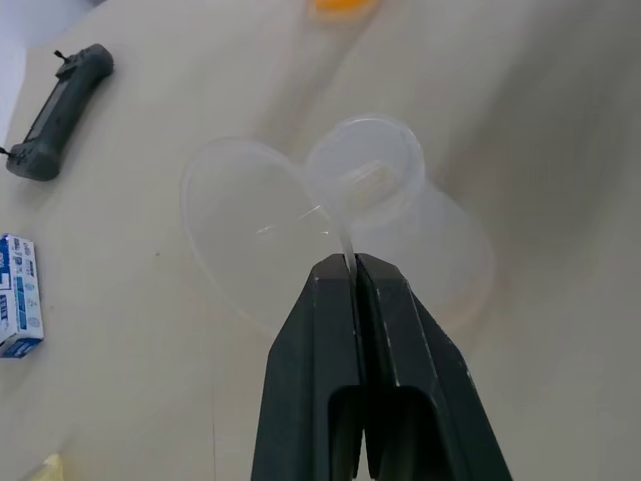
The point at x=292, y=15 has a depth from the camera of 0.43 m.
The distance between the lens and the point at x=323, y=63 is 0.38 m.
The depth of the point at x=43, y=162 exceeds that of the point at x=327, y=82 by 0.14 m.
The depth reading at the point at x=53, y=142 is 0.52 m.
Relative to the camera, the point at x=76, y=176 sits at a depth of 0.50 m.
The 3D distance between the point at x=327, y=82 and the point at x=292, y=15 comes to 0.13 m.
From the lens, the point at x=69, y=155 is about 0.53 m away.
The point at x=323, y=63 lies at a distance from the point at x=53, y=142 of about 0.38 m.
